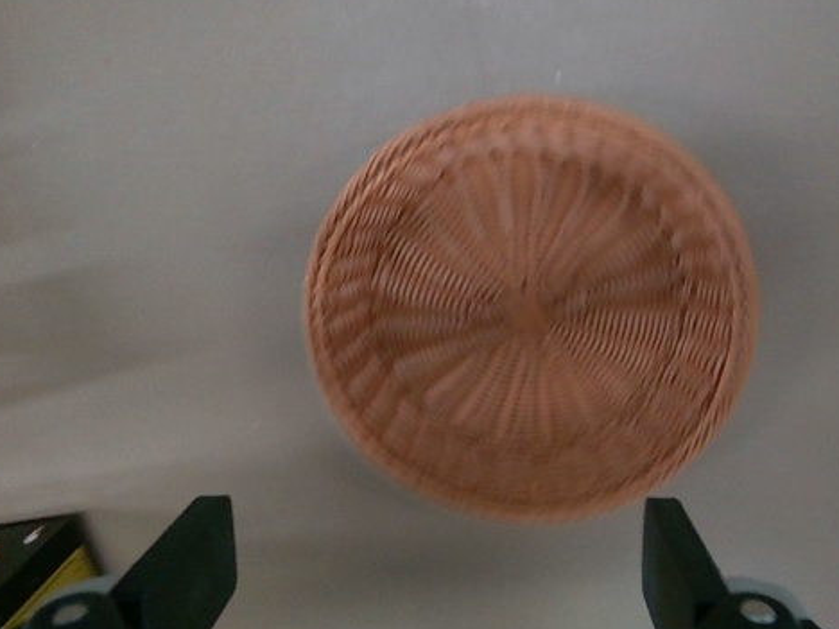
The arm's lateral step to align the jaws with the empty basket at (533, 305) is 4 centimeters to the right.
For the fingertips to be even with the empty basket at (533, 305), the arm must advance 33 centimeters.
